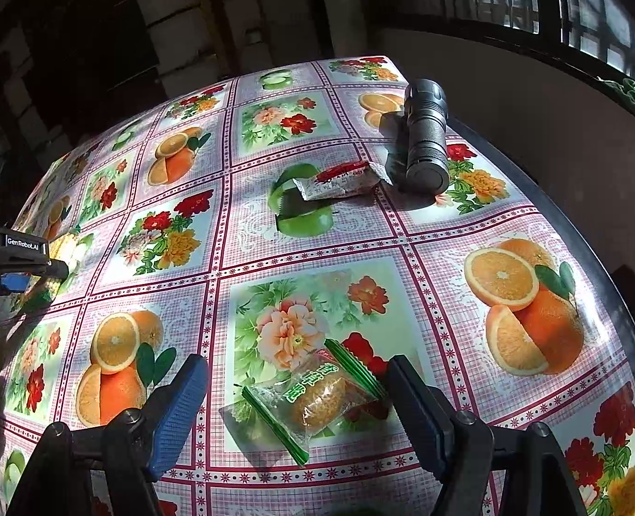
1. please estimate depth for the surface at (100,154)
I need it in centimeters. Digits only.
34.5
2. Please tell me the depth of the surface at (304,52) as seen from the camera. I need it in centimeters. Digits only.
165.4
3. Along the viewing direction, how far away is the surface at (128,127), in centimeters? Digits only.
37.0
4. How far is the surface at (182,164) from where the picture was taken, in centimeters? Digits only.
27.4
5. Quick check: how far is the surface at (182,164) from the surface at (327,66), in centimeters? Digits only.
25.5
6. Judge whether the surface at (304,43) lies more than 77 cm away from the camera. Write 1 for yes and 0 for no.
1
